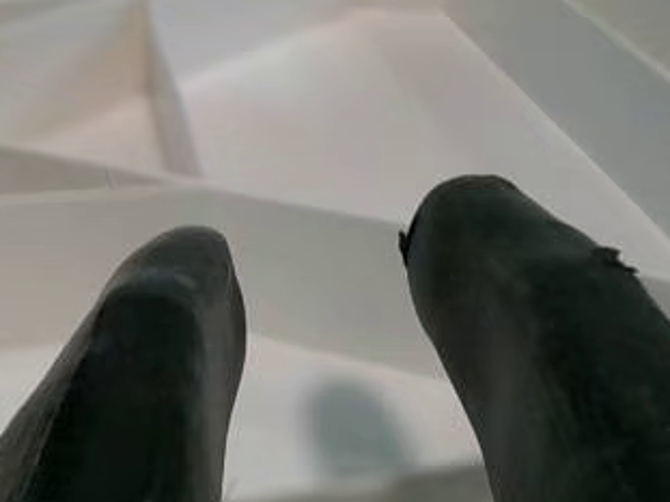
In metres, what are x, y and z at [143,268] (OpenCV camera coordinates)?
(-0.018, 0.002, 0.082)

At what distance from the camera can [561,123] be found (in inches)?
9.58

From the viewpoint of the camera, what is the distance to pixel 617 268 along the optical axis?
0.256 feet

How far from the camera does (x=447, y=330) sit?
0.09 m

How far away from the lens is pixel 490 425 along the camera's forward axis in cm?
8.2

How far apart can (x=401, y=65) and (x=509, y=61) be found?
0.03 metres

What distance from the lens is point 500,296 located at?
79 millimetres

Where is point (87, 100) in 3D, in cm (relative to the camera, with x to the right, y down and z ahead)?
(-6.6, -4.0, 22.5)

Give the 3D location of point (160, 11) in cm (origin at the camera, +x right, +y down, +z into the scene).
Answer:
(-4.8, -6.7, 23.5)

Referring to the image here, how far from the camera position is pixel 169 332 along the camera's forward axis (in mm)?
71

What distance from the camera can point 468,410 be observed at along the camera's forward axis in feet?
0.30

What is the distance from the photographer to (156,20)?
0.23 m

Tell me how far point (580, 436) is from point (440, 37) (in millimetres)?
247

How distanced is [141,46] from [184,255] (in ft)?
0.53

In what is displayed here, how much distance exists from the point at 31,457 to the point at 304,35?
0.24 metres

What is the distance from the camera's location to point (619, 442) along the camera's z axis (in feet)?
0.21

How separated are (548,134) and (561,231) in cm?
16.2
